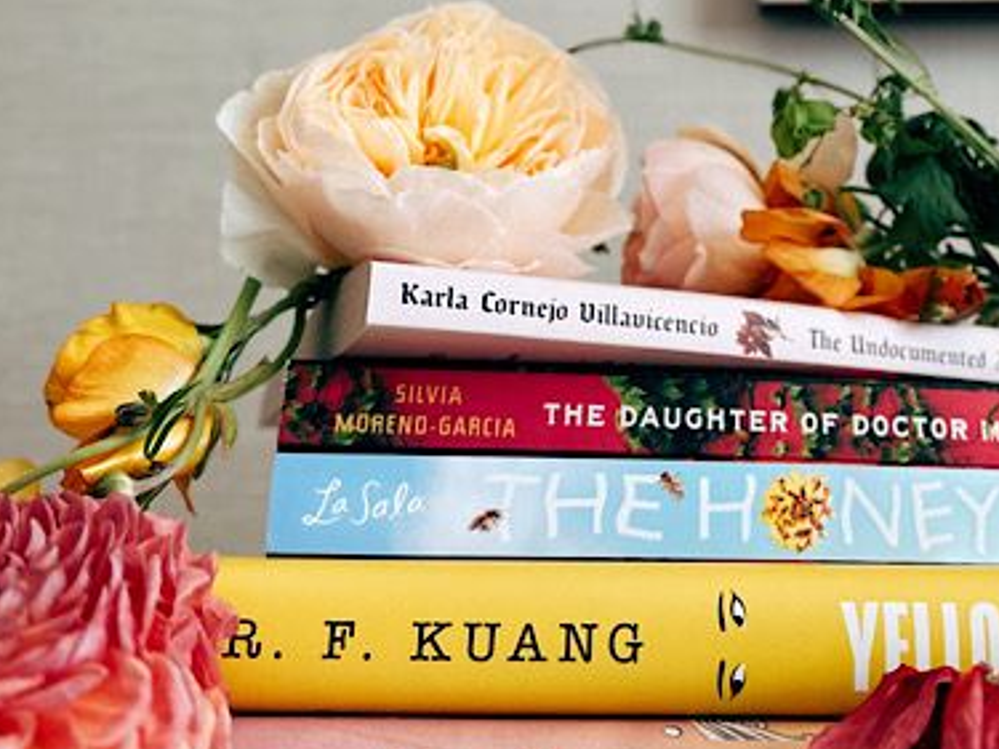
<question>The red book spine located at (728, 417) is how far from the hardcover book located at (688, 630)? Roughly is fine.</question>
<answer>Approximately 6 centimeters.</answer>
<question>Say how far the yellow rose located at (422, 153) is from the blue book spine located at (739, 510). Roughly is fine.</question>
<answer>About 11 centimeters apart.</answer>
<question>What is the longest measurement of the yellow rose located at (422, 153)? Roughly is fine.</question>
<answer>It comes to about 9 centimeters.</answer>
